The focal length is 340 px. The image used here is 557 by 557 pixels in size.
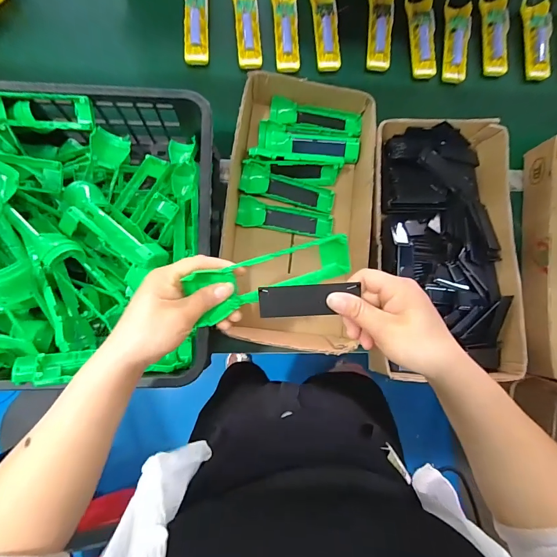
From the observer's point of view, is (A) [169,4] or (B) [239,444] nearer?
(B) [239,444]

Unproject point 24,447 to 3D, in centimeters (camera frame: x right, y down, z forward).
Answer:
(-20.5, 13.7, 27.6)

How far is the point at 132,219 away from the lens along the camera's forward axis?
0.485m

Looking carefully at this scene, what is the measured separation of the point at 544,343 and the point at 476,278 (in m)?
0.142

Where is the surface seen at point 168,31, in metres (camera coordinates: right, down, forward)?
(-0.197, -0.442, 0.612)

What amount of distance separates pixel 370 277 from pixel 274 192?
0.332 metres

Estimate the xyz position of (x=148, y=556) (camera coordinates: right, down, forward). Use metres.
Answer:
(-0.074, 0.158, 0.194)

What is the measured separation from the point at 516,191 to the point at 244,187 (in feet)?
1.712

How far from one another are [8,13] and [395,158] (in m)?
0.739

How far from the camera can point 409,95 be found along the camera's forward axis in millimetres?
678

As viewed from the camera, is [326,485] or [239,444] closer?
[326,485]

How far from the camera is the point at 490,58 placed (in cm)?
68.0

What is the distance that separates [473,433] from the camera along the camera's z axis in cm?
29.2

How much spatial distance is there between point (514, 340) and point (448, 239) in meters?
0.188

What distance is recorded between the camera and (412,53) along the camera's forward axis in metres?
0.663

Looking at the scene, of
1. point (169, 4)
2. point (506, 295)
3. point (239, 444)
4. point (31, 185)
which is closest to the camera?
point (239, 444)

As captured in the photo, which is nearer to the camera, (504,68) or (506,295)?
(506,295)

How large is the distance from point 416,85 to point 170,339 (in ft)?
2.242

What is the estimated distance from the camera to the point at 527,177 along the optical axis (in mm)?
638

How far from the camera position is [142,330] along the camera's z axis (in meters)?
0.284

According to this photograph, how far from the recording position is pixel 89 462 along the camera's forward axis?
290 millimetres

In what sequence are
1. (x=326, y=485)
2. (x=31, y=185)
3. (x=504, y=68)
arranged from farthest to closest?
(x=504, y=68) → (x=31, y=185) → (x=326, y=485)

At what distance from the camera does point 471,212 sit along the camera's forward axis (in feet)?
1.940
